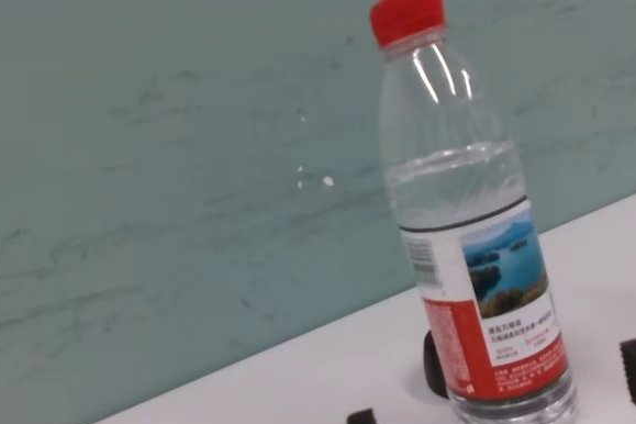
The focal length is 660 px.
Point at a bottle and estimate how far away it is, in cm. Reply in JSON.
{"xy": [452, 170], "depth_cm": 28.8}
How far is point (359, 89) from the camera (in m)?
0.587
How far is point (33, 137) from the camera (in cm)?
49.7
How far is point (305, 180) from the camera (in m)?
0.581
